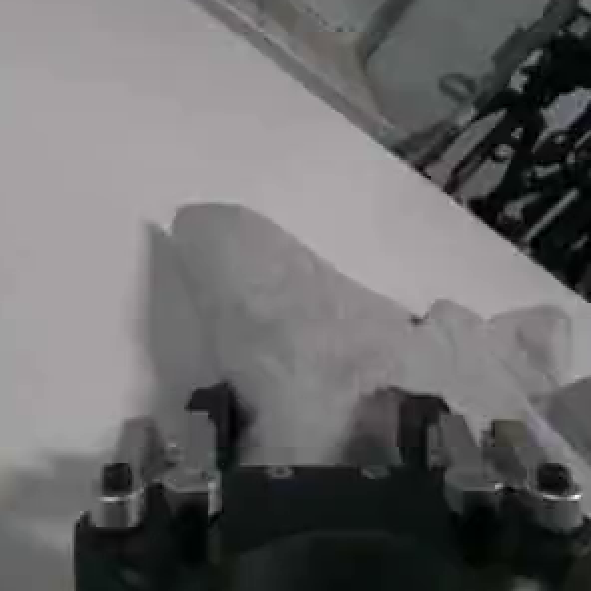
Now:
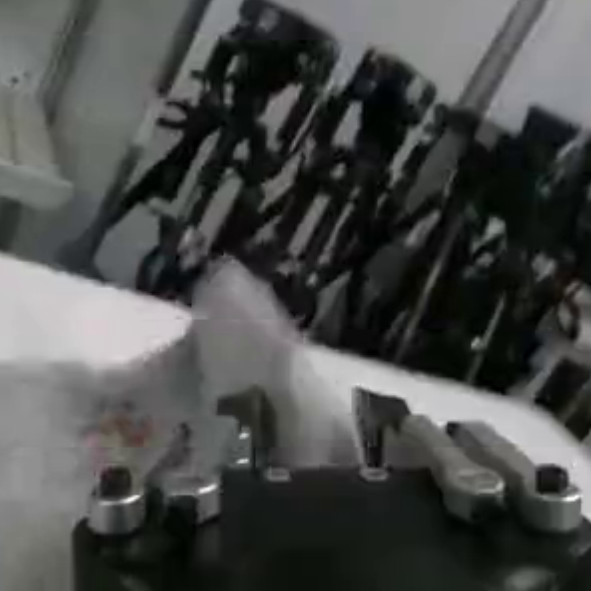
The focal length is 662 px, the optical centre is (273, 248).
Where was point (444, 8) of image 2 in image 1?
out of view
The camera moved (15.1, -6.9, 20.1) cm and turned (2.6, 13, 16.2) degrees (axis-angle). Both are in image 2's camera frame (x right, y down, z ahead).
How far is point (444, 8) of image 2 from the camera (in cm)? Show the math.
Match in image 1: out of view, so can't triangulate
Depth: about 163.2 cm
